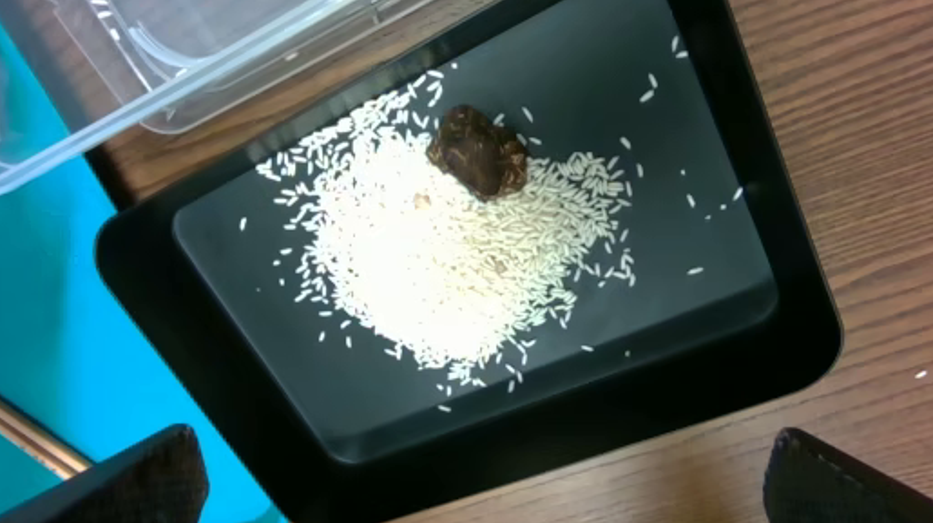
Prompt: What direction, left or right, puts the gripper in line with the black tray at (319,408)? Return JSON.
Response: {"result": "left"}

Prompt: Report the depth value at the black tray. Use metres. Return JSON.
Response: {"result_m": 0.318}

